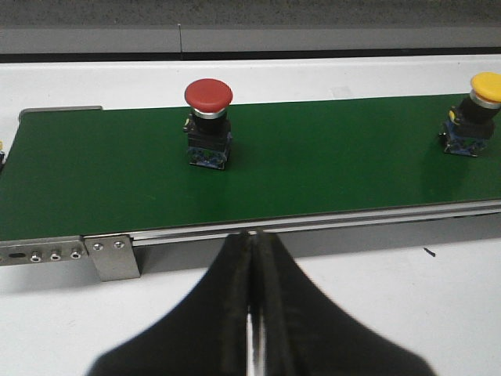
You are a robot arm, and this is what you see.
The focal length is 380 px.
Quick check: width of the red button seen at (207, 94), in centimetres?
3.8 centimetres

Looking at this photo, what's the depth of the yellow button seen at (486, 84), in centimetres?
34.4 centimetres

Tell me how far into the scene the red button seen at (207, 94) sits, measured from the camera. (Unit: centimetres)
31.0 centimetres

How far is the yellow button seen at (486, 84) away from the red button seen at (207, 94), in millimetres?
245 millimetres

